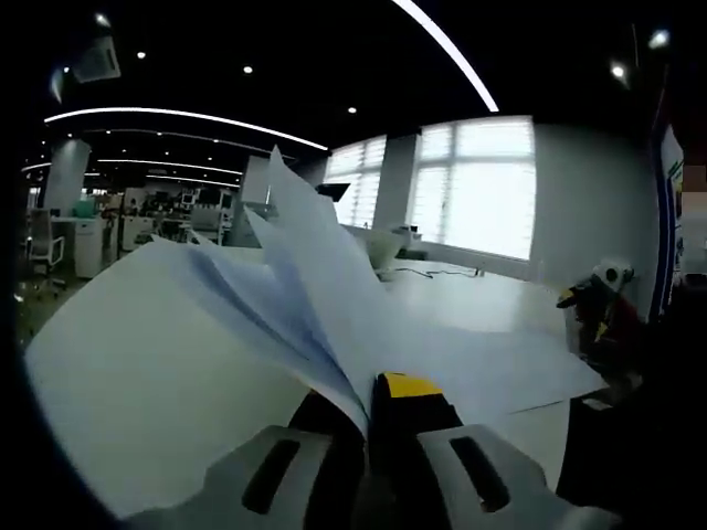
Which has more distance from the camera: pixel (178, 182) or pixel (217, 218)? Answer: Pixel (178, 182).
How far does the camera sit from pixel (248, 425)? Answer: Close to 0.11 m.
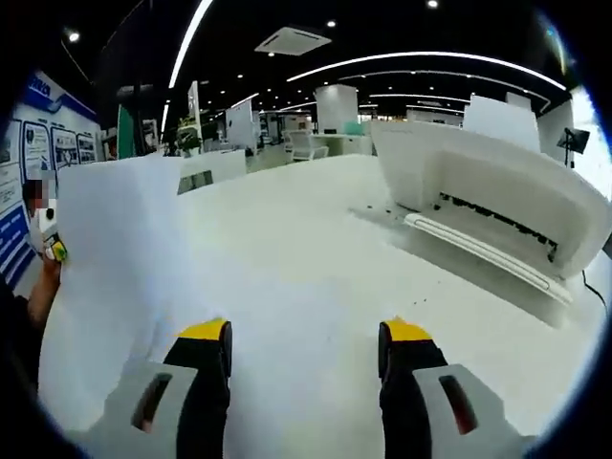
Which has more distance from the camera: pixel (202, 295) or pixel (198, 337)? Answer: Pixel (202, 295).
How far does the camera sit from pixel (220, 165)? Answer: Close to 1.80 m.
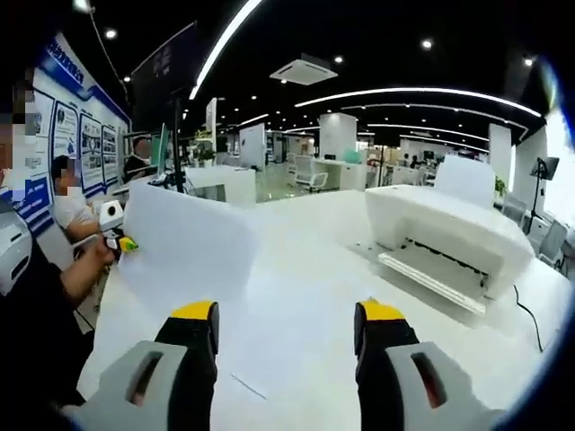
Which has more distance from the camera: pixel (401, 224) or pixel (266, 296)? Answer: Pixel (401, 224).
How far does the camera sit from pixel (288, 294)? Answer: Close to 0.30 m.
